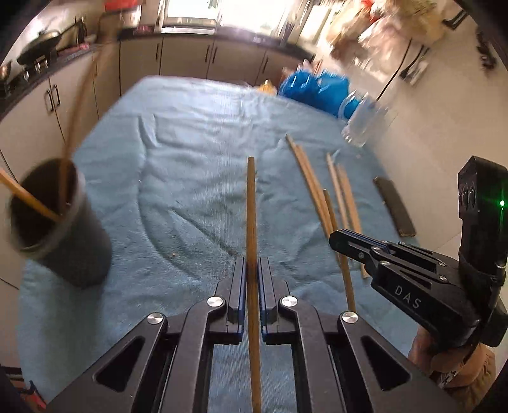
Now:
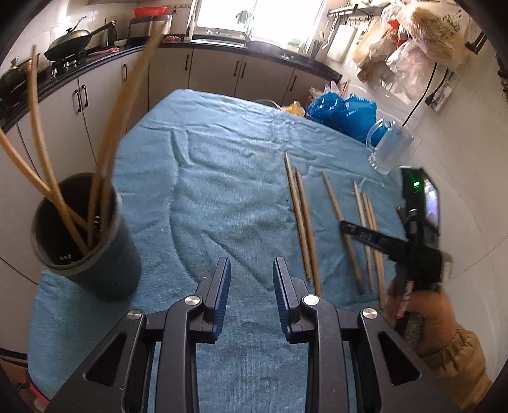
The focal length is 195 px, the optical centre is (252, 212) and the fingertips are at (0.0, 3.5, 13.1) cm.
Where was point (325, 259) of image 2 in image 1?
[299, 229]
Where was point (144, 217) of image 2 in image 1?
[113, 201]
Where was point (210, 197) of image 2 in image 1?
[177, 175]
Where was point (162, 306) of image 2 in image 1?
[133, 288]
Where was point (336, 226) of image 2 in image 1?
[309, 195]
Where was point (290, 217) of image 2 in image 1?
[260, 188]
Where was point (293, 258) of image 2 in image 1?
[265, 229]
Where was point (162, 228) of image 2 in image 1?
[130, 209]
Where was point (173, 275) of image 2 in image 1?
[143, 254]
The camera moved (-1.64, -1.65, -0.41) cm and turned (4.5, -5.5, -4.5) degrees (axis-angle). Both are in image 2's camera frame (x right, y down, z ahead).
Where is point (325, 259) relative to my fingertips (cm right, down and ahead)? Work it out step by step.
Same point in image 1: (299, 229)
Lens distortion: small
Without the rotation = (299, 229) rotated by (-4.5, 5.5, 4.5) degrees = (318, 250)
Parallax in y = 250 − 259 = -9 px, too small to triangulate
Depth ≈ 24.9 cm
Right of the camera ≈ 10.0 cm
Down from the camera ≈ 6.5 cm
Offset = (right, down, depth) − fingertips = (10.0, 6.5, 24.9) − (0.0, 3.5, 13.1) = (10.0, 3.0, 11.8) cm
Between the fingers? no
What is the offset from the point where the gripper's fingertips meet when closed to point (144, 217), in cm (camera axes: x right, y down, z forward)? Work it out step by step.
Same point in image 1: (113, 201)
Lens distortion: too large to triangulate
Depth ≈ 21.3 cm
Right of the camera ≈ -13.2 cm
Down from the camera ≈ 0.7 cm
Offset = (right, down, depth) − fingertips = (-13.2, 0.7, 21.3) − (0.0, 3.5, 13.1) = (-13.2, -2.8, 8.2) cm
Between the fingers? no
